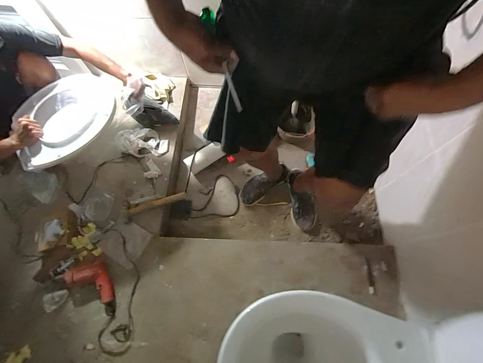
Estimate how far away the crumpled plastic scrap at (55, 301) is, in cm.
91.6
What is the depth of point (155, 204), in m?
1.09
